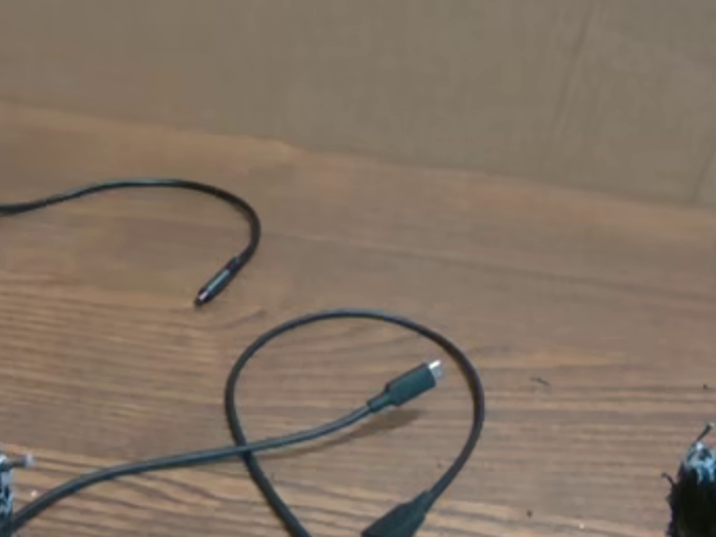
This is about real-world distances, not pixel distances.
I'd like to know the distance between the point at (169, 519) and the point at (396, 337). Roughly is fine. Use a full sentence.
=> The 3D distance between the point at (169, 519) and the point at (396, 337) comes to 17 cm.
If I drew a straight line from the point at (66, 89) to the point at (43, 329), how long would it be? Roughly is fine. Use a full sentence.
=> From the point at (66, 89) to the point at (43, 329) it is 32 cm.
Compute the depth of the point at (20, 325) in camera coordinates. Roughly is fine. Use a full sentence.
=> From the lens, the point at (20, 325) is about 36 cm away.
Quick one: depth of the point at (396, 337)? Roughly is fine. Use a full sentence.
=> Seen from the camera, the point at (396, 337) lies at a depth of 40 cm.
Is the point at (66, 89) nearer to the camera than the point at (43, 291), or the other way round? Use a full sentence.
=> Measured from the camera, the closer of the point at (43, 291) and the point at (66, 89) is the point at (43, 291).
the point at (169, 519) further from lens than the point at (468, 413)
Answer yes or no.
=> No
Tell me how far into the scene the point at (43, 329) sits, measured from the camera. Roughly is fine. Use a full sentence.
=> The point at (43, 329) lies at roughly 36 cm from the camera.
